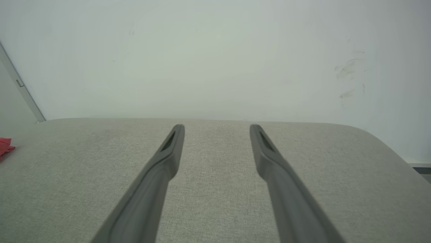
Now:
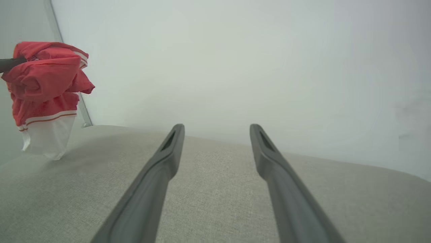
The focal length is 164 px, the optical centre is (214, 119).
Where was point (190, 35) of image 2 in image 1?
[137, 12]
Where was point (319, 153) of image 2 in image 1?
[276, 119]
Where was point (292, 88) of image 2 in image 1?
[245, 60]
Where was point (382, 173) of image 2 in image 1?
[323, 127]
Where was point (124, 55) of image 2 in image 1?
[67, 39]
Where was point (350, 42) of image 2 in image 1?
[291, 10]
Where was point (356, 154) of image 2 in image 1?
[306, 115]
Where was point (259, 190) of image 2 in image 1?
[214, 153]
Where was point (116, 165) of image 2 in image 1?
[69, 153]
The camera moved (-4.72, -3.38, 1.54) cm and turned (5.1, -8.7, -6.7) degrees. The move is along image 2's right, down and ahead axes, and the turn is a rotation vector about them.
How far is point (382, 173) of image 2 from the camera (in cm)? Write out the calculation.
Match in image 1: (323, 127)
Lens distortion: too large to triangulate
Depth ≈ 36.8 cm
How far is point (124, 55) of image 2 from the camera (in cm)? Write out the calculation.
Match in image 1: (67, 39)
Lens distortion: too large to triangulate
Depth ≈ 70.8 cm
